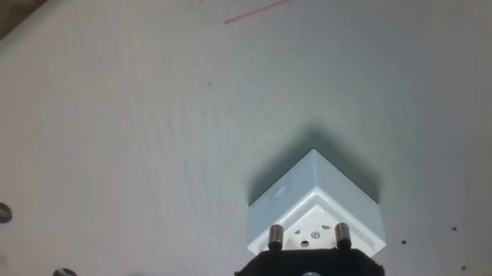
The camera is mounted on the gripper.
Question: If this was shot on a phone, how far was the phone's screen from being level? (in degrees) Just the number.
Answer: 30

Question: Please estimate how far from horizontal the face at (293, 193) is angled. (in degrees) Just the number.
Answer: 88

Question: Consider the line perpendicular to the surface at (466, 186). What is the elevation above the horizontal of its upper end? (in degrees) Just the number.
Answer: 90

